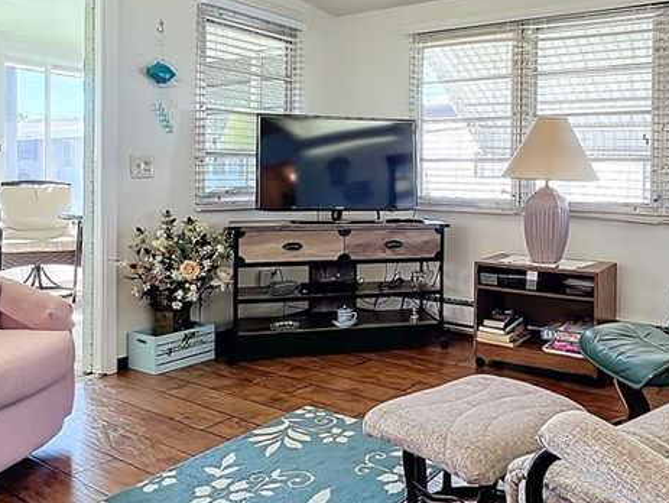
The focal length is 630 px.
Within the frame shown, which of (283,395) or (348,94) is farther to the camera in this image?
(348,94)

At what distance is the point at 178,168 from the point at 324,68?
1.46 m

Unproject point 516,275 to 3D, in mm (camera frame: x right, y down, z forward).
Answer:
(1089, 134, 3622)

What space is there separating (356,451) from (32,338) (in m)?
1.32

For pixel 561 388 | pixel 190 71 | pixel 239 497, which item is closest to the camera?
pixel 239 497

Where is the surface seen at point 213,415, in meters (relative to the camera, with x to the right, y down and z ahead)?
(-0.52, 0.72, 3.08)

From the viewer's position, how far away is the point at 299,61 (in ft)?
15.0

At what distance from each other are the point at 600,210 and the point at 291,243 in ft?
6.15

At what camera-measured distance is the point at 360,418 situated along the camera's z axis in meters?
2.94

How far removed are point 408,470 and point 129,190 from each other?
7.99ft

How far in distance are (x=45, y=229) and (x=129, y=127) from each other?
2.14 m

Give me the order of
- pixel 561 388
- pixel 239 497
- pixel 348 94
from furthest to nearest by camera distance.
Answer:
pixel 348 94
pixel 561 388
pixel 239 497

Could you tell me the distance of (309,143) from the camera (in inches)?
157

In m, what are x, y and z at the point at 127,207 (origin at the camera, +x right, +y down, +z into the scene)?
(-1.13, -0.27, 3.74)

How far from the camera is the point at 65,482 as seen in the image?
2.54 m

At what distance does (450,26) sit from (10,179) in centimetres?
431

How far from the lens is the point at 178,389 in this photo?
11.3 feet

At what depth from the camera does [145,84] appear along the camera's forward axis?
12.2 feet

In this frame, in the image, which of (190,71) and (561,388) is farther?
(190,71)

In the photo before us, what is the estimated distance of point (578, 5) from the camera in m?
3.49

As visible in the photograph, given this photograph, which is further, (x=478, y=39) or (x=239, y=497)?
(x=478, y=39)

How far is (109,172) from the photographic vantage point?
359cm

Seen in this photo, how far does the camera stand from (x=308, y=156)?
4002 mm
